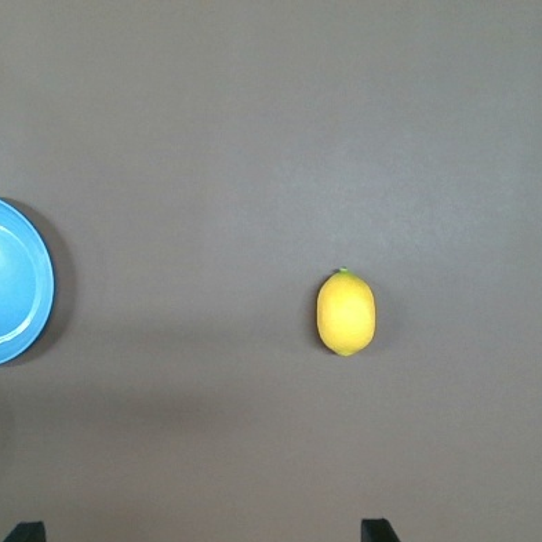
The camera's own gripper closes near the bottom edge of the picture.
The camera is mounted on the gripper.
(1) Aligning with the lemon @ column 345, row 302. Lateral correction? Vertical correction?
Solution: 12.1 cm right / 4.6 cm up
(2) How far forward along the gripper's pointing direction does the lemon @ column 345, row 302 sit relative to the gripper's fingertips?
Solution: 38.6 cm
